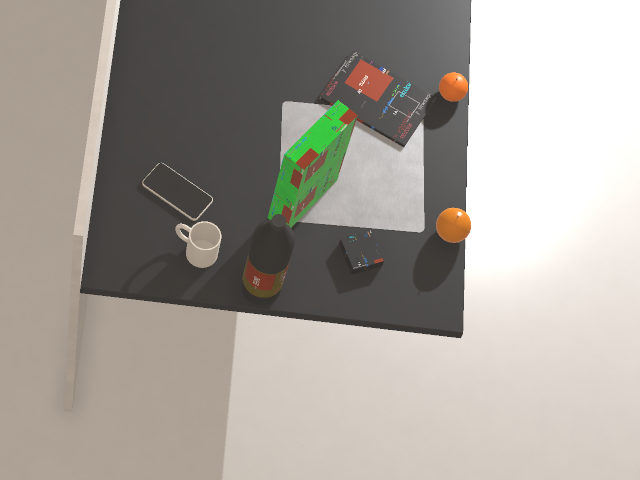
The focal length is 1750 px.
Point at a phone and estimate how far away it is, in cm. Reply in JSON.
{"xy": [177, 191], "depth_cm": 388.3}
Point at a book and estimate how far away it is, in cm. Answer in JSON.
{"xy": [378, 98], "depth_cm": 407.2}
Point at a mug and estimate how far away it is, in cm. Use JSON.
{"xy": [201, 243], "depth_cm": 383.7}
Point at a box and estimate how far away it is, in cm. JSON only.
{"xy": [312, 164], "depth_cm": 366.5}
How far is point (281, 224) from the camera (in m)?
3.538
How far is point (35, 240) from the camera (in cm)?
455.3
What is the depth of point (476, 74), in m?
4.998
